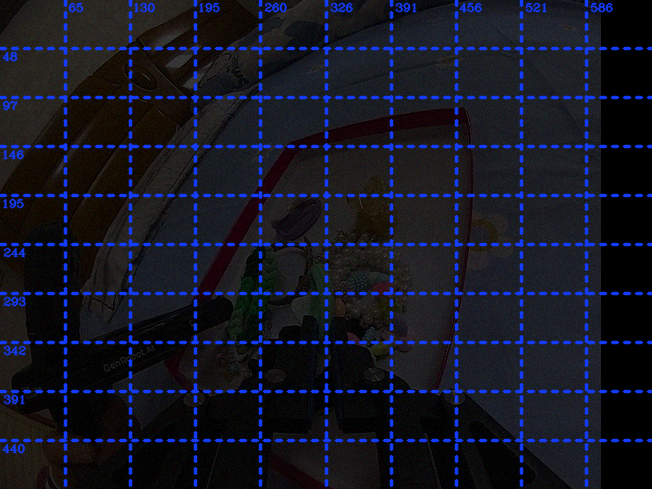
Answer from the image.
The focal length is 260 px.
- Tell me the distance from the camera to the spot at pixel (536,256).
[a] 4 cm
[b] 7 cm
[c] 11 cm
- [c] 11 cm
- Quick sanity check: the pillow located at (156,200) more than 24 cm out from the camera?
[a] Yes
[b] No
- [a] Yes
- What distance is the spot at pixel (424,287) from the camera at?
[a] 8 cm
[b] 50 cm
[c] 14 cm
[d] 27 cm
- [c] 14 cm
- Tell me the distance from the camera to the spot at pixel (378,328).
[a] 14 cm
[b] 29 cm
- [a] 14 cm
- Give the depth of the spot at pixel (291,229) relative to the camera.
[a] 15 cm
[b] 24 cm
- [b] 24 cm
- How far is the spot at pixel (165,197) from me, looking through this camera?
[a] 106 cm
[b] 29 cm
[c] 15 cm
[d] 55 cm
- [d] 55 cm
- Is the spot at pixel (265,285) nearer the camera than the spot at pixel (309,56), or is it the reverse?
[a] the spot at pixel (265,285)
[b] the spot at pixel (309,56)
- [a] the spot at pixel (265,285)
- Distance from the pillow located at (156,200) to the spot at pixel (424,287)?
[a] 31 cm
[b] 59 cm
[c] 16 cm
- [b] 59 cm
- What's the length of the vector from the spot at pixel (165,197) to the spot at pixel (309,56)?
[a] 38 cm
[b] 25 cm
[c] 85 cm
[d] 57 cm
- [d] 57 cm
